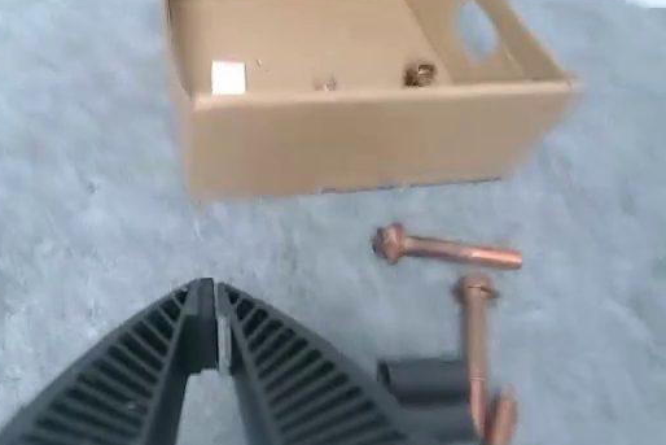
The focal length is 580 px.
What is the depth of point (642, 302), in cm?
29.4
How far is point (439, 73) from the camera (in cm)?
38.7
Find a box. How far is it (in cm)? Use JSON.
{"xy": [302, 5], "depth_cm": 41.5}
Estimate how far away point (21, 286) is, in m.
0.26
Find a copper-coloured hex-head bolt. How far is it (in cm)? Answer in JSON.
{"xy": [476, 291], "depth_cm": 27.0}
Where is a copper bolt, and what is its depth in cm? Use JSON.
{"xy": [391, 243], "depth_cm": 27.9}
